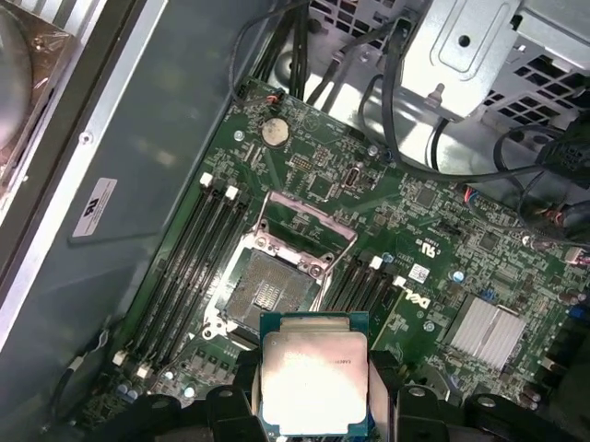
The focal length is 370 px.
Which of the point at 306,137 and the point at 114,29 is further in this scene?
the point at 306,137

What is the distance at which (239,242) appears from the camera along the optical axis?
0.278 metres

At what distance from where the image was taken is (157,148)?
7.85 inches

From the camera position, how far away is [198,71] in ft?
0.652

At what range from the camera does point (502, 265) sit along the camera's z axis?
278mm

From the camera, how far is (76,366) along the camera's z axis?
24.2 cm

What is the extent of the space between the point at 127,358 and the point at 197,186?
139mm

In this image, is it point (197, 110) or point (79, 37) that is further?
point (79, 37)

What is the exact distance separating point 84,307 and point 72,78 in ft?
0.464

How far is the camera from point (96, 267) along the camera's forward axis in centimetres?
20.2

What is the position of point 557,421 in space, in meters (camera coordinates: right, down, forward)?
(0.187, 0.139, 0.257)

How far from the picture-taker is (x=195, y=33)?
0.563 ft

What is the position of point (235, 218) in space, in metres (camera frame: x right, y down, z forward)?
(-0.045, -0.005, 0.275)

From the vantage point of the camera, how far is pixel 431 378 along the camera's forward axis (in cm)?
23.8

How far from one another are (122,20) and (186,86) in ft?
0.219

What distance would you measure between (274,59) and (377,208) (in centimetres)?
14.3

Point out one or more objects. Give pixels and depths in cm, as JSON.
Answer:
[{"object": "socket", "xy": [268, 290], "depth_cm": 27.7}, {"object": "cpu", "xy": [313, 378], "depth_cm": 14.1}]

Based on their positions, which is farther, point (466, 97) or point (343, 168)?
point (343, 168)
